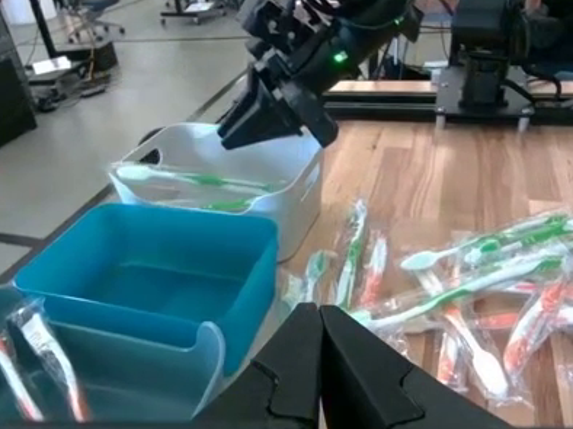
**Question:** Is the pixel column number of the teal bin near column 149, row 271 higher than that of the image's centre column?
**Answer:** no

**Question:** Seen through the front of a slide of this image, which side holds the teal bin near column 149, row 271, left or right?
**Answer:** left

